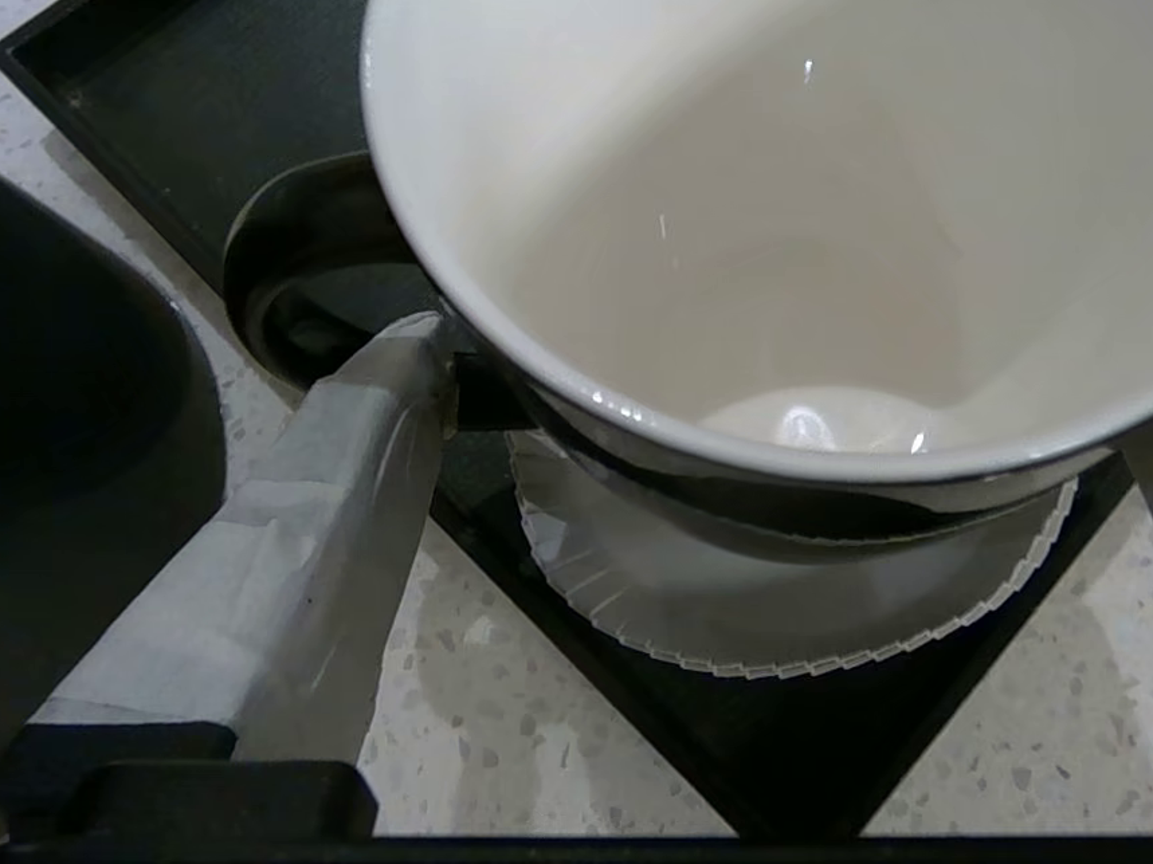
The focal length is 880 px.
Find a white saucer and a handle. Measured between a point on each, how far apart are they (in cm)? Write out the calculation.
White saucer: pixel (729, 613), depth ≈ 15.1 cm
Handle: pixel (312, 228), depth ≈ 9.6 cm
Gap across the image ≈ 7.4 cm
Depth gap = 15.1 − 9.6 = 5.5 cm
Distance = √(gap across the image² + depth gap²) = √(7.4² + 5.5²) = 9.2 cm
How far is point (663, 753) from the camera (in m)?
0.147
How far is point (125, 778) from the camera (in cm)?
6.9
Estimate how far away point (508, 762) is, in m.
0.160
